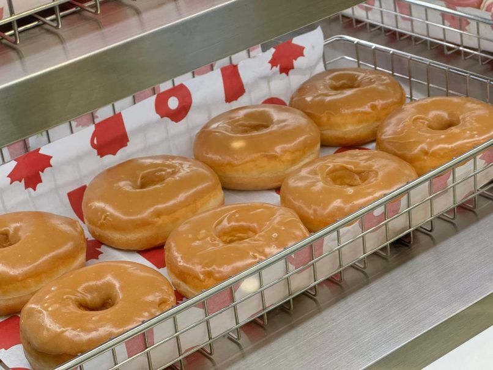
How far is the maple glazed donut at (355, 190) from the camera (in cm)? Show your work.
Edge pixels: (290, 209), (393, 155)
True size ~ 7.5 cm
Size in pixels = sqrt((393 - 290)**2 + (209 - 155)**2) = 116 px
Focal length ~ 610 px
Distance = focal length * true size / size in pixels = 610 * 7.5 / 116 = 39.4 cm
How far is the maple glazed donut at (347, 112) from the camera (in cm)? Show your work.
Edge pixels: (289, 103), (404, 103)
True size ~ 9.0 cm
Size in pixels = 404 - 289 = 115 px
Distance = focal length * true size / size in pixels = 610 * 9.0 / 115 = 47.7 cm
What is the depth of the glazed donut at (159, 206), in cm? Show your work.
Edge pixels: (88, 231), (212, 169)
True size ~ 9.4 cm
Size in pixels = sqrt((212 - 88)**2 + (231 - 169)**2) = 139 px
Distance = focal length * true size / size in pixels = 610 * 9.4 / 139 = 41.3 cm
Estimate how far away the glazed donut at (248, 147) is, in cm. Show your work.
Edge pixels: (193, 146), (320, 146)
True size ~ 9.3 cm
Size in pixels = 320 - 193 = 127 px
Distance = focal length * true size / size in pixels = 610 * 9.3 / 127 = 44.7 cm
